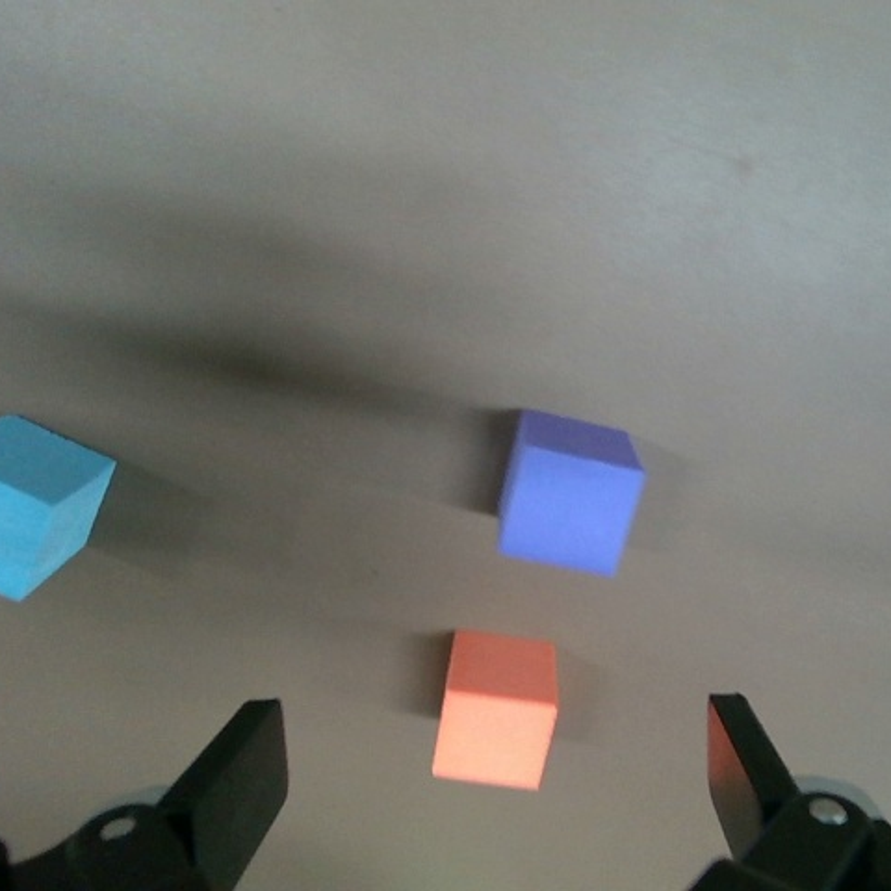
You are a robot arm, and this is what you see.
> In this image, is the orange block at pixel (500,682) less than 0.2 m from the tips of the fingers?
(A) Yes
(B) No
B
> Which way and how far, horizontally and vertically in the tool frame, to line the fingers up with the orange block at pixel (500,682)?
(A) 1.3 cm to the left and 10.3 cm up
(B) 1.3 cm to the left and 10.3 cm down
B
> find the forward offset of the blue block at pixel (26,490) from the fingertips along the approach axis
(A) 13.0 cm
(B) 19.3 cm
B
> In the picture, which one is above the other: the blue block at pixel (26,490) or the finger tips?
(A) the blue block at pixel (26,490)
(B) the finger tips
A
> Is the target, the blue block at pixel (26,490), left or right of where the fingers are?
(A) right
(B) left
B
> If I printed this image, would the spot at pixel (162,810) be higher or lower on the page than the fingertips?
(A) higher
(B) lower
B
